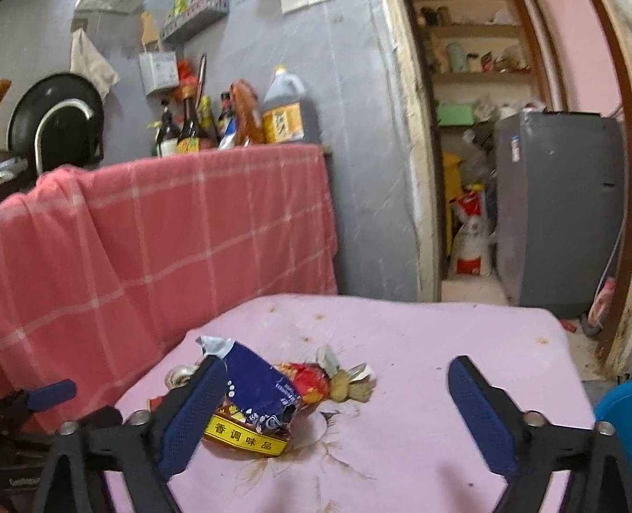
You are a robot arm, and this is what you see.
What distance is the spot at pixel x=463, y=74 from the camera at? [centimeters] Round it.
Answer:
about 145 centimeters
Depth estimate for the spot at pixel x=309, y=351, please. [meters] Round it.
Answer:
about 0.30 meters
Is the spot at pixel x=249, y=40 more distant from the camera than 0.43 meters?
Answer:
yes
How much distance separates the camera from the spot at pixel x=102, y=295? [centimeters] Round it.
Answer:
about 24 centimeters
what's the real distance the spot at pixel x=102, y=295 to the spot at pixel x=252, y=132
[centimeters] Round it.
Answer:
about 56 centimeters
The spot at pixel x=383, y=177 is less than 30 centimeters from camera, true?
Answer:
no
